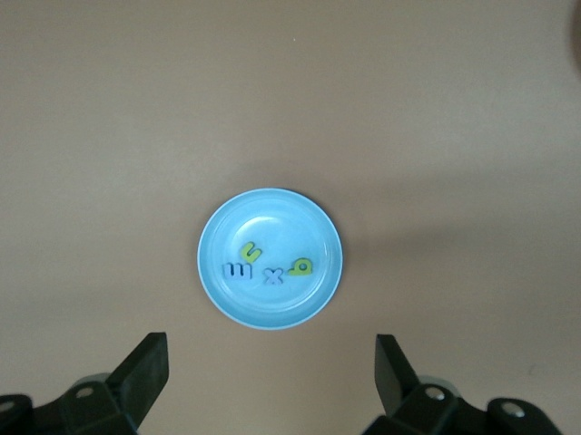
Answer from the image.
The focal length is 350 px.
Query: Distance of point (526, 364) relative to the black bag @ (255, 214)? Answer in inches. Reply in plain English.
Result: I don't see any black bag in this image.
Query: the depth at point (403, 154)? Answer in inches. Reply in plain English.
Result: About 19.4 inches.
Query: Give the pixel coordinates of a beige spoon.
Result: There isn't a beige spoon in this view.
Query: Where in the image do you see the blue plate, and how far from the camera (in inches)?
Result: (270, 259), 19.9 inches
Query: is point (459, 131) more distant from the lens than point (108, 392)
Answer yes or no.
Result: Yes
